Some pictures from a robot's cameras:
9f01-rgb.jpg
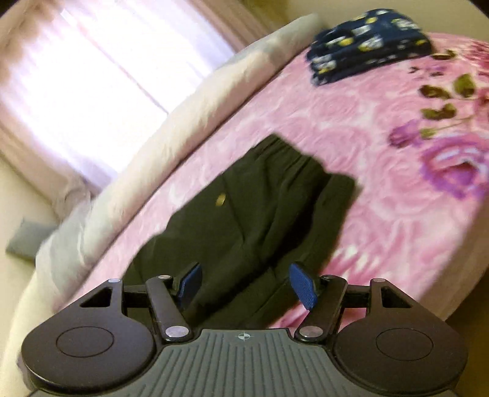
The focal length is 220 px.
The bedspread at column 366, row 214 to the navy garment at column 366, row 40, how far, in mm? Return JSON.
{"result_mm": 415}
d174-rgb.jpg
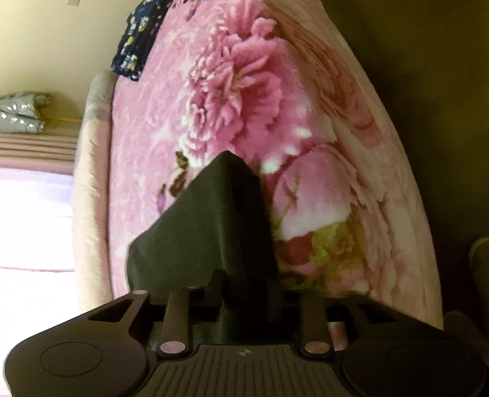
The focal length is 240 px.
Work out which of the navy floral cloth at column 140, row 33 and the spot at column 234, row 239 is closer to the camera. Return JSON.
{"result": "spot at column 234, row 239"}
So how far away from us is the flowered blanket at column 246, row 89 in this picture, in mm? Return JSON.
{"result_mm": 219}
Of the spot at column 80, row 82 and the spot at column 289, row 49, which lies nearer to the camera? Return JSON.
{"result": "spot at column 289, row 49"}
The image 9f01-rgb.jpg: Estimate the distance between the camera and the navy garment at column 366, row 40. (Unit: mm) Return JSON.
{"result_mm": 324}
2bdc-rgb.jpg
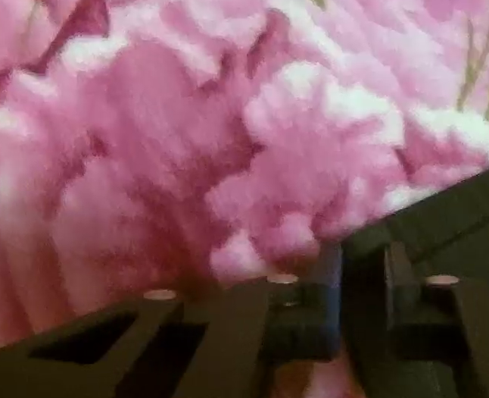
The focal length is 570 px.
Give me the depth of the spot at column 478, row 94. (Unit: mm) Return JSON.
{"result_mm": 192}
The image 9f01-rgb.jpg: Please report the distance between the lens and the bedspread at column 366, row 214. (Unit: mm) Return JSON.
{"result_mm": 200}
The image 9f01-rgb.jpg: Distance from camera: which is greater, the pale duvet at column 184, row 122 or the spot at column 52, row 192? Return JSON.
{"result": "spot at column 52, row 192"}
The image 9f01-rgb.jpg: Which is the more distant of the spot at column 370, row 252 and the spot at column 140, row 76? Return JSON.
{"result": "spot at column 140, row 76"}
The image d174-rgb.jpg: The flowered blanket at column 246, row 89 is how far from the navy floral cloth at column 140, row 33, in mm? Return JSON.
{"result_mm": 559}
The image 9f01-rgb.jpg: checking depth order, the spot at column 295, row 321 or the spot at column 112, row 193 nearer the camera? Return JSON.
{"result": "spot at column 295, row 321"}
